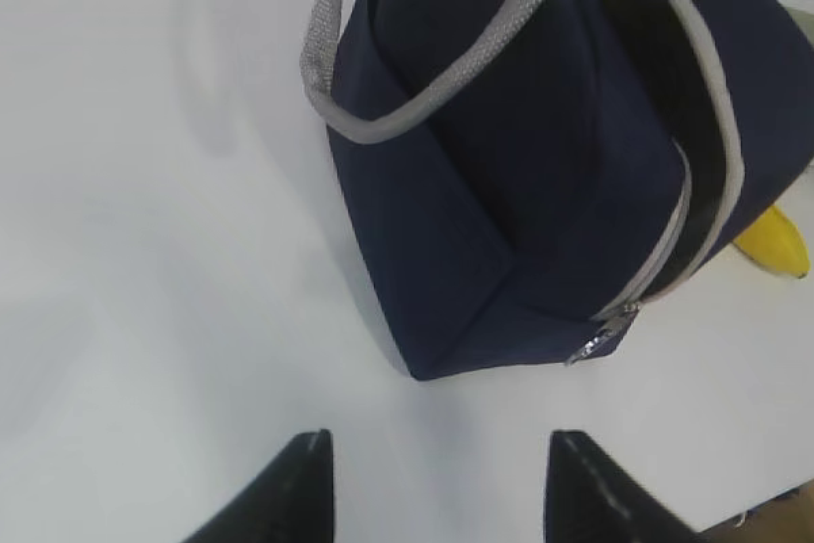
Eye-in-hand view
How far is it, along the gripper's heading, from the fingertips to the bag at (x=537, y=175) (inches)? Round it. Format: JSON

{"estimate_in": 7}

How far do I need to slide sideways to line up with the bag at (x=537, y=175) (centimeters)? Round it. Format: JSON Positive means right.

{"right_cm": 4}

